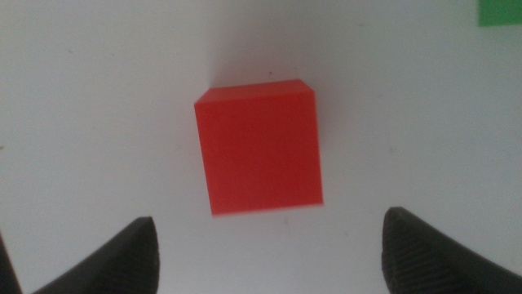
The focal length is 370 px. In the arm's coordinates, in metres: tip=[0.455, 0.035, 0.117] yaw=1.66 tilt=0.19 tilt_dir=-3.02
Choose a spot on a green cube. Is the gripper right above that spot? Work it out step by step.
Green cube: at (498, 12)
Where the gripper would land: (274, 204)
Gap right in the image ≈ 0.113 m
Gap up in the image ≈ 0.077 m
Image right, in the arm's axes = (cos(yaw), sin(yaw)) = (cos(1.66), sin(1.66)) = (-0.089, 0.996)
Image up, in the arm's axes = (-sin(yaw), cos(yaw)) = (-0.996, -0.089)
Move = gap right · image right + gap up · image up = 0.113 · (-0.089, 0.996) + 0.077 · (-0.996, -0.089) = (-0.087, 0.106) m
Goal = tip + move = (0.455, 0.035) + (-0.087, 0.106) = (0.368, 0.141) m
Length of the move = √((-0.087)² + 0.106²) = 0.137 m
Lined up (within 0.02 m)? 0.137 ≥ 0.02, so no
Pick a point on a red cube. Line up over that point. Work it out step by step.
Red cube: at (260, 147)
Where the gripper would land: (274, 204)
Gap right in the image ≈ -0.005 m
Gap up in the image ≈ 0.025 m
Image right, in the arm's axes = (cos(yaw), sin(yaw)) = (cos(1.66), sin(1.66)) = (-0.089, 0.996)
Image up, in the arm's axes = (-sin(yaw), cos(yaw)) = (-0.996, -0.089)
Move = gap right · image right + gap up · image up = -0.005 · (-0.089, 0.996) + 0.025 · (-0.996, -0.089) = (-0.024, -0.007) m
Goal = tip + move = (0.455, 0.035) + (-0.024, -0.007) = (0.431, 0.028) m
Length of the move = √((-0.024)² + (-0.007)²) = 0.025 m
Lined up already (within 0.02 m)? 0.025 ≥ 0.02, so no
